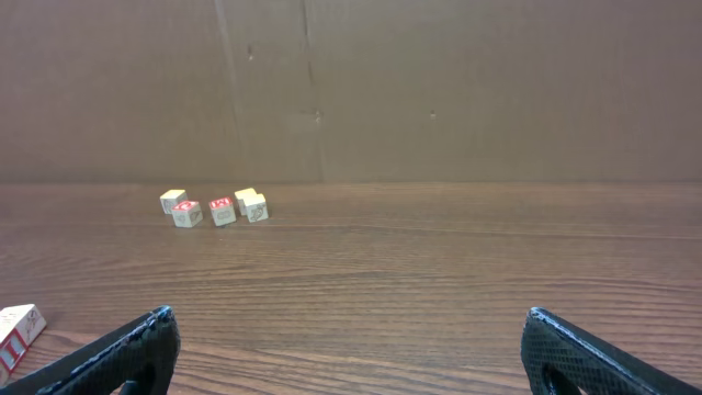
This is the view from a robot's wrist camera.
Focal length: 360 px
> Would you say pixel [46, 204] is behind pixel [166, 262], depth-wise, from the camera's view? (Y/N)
Y
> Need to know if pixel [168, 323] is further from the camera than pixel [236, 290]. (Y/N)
N
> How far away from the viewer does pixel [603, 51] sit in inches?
Maybe 19.2 in.
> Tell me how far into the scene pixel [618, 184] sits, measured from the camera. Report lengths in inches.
About 21.6 in.
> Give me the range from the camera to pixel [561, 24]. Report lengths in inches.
Roughly 19.1 in from the viewpoint.
